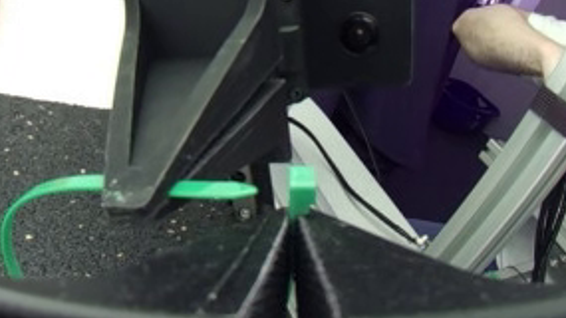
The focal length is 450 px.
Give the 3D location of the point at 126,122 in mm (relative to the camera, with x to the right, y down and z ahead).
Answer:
(-50, -11, 138)

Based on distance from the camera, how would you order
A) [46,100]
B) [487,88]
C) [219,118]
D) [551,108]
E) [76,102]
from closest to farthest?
[219,118]
[551,108]
[46,100]
[76,102]
[487,88]

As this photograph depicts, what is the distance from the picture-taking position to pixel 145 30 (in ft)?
0.56

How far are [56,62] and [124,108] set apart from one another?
40.9 cm

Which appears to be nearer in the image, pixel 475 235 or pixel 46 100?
pixel 475 235

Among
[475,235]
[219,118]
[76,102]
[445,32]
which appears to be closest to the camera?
[219,118]

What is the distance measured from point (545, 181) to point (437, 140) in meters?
3.16

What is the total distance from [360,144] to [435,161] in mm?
1892

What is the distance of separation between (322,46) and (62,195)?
0.813 feet

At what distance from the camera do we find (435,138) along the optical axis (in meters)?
3.22

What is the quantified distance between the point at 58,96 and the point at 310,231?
43.1cm

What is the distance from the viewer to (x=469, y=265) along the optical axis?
0.24 meters

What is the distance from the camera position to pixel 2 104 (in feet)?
1.22

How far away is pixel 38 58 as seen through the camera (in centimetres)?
46.8

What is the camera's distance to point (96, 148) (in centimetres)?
39.2

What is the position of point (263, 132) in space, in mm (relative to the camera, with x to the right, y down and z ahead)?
(-8, -10, 170)

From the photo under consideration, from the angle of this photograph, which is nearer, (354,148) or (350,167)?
(350,167)

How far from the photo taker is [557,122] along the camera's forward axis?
195mm

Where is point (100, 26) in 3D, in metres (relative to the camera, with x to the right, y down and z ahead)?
(-0.265, -0.184, 0.590)

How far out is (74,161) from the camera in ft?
1.19

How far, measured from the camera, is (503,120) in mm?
3335

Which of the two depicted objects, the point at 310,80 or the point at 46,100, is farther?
the point at 46,100

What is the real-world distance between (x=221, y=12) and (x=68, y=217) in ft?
0.76
